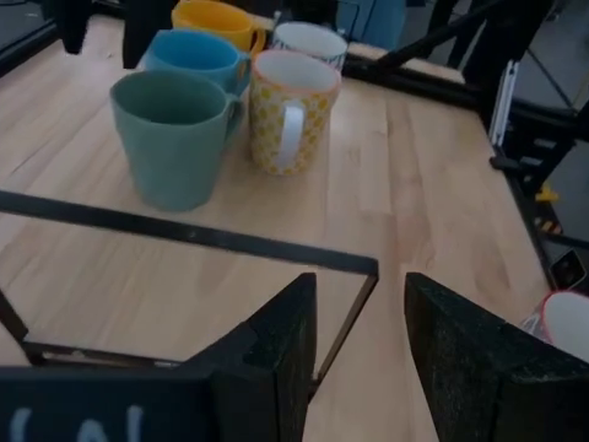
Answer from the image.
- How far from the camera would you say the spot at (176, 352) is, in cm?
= 28.1
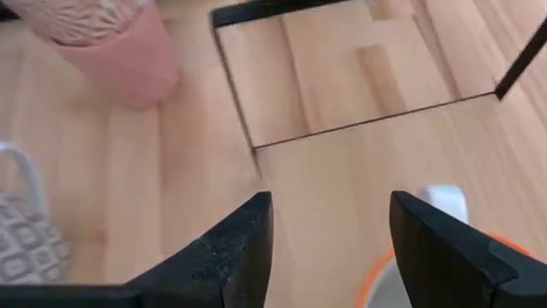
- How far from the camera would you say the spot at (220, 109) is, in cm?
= 36.2
